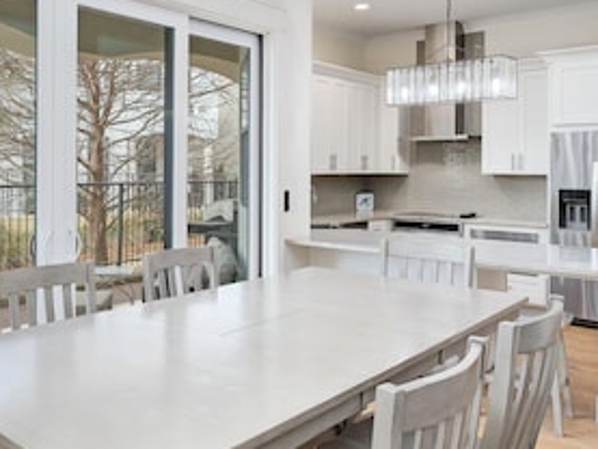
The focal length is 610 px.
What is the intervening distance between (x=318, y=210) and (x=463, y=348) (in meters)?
4.04

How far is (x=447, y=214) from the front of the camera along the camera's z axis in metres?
6.57

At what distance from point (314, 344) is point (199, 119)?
205 cm

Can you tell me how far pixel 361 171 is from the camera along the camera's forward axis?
6.32 meters

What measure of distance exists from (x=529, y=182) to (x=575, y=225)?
0.91 metres

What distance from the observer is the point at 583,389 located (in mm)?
4046

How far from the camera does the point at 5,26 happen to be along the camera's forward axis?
2418 mm

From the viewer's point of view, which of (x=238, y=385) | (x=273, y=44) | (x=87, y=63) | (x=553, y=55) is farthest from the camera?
(x=553, y=55)

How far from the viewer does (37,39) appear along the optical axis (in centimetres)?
251

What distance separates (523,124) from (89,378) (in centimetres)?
531

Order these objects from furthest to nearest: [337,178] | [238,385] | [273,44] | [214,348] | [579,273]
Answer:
[337,178], [273,44], [579,273], [214,348], [238,385]

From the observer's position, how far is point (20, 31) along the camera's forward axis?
247 centimetres

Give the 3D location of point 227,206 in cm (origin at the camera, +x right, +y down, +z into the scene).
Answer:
(-47, -12, 383)

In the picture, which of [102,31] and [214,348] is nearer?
[214,348]

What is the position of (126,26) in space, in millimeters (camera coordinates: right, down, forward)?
(-901, -1028, 2999)

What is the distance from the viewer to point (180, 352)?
5.58ft

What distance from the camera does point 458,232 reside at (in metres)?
6.10

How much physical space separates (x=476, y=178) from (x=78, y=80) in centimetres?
472

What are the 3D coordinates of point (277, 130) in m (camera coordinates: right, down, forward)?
(-0.16, -0.62, 3.97)

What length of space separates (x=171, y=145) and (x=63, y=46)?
879 millimetres

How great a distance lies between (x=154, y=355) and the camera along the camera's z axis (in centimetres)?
167

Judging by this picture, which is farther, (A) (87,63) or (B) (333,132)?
(B) (333,132)

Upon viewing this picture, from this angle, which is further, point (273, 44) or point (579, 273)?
point (273, 44)
